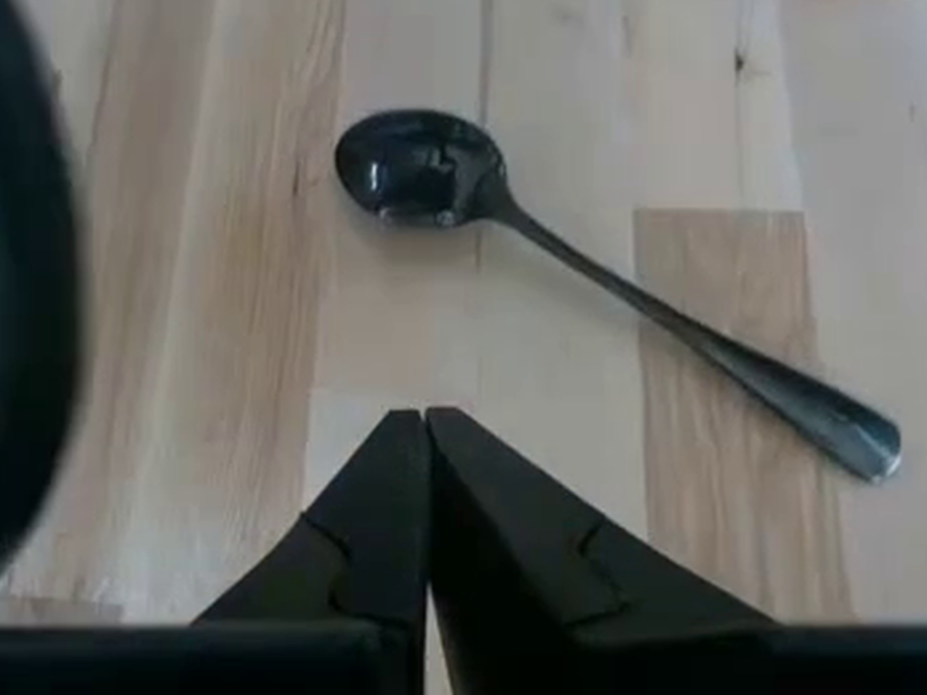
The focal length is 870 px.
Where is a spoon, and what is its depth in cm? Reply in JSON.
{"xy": [603, 288], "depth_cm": 23.7}
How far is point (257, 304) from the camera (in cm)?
24.7
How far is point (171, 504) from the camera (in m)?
0.229
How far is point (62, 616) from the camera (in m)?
0.222
